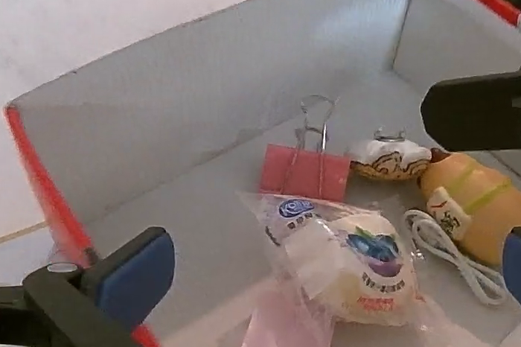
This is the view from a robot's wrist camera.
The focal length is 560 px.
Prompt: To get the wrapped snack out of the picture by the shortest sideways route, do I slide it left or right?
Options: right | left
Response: right

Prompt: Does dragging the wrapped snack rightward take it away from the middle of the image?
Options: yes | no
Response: yes

